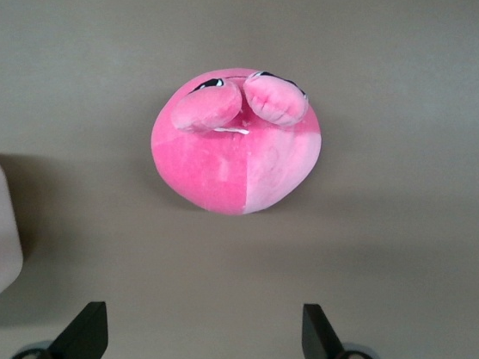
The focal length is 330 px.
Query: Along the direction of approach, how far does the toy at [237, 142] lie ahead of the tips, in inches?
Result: ~5.9 inches
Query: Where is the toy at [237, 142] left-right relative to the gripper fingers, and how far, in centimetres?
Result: right 1.8 centimetres
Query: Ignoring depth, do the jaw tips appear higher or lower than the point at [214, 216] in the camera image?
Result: lower
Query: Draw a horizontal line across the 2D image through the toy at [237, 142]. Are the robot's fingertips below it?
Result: yes
